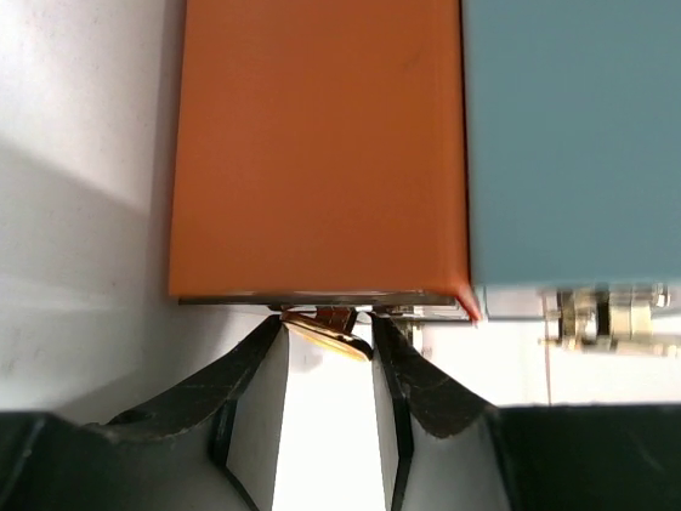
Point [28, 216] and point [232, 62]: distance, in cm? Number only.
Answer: 6.0
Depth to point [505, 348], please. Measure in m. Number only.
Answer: 0.537
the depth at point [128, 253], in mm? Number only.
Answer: 109
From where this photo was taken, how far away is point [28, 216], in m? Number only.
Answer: 0.086
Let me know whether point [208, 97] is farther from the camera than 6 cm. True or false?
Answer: true
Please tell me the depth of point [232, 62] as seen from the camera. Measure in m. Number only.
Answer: 0.119
